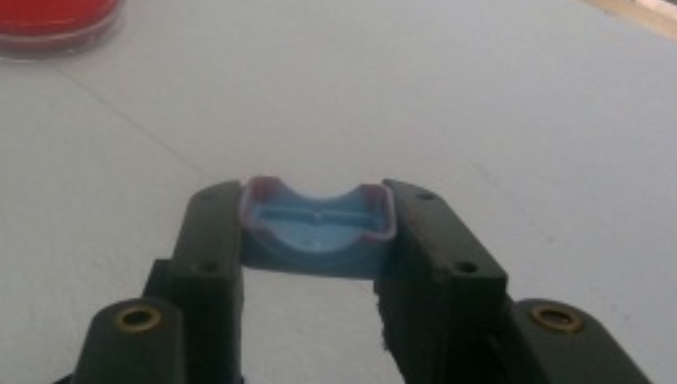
pixel (535, 22)/pixel (665, 1) farther from lens: pixel (665, 1)
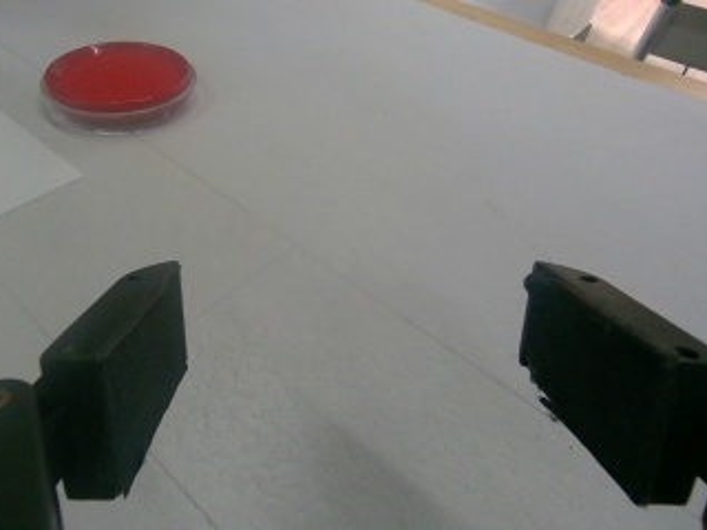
pixel (619, 104)/pixel (679, 387) farther from lens: pixel (619, 104)
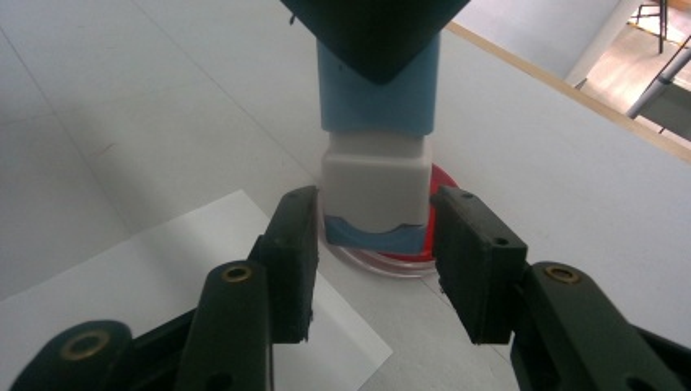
pixel (489, 298)/pixel (621, 46) farther from lens: pixel (621, 46)
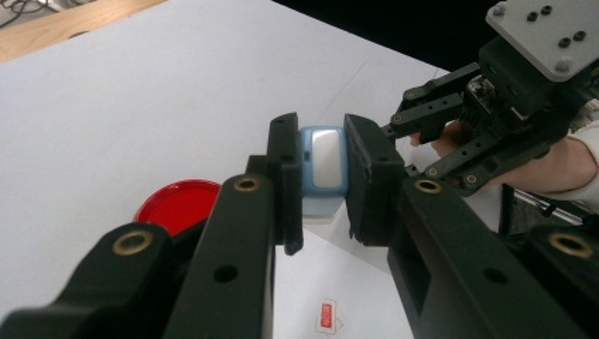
pixel (390, 109)/pixel (560, 61) farther from lens: pixel (390, 109)
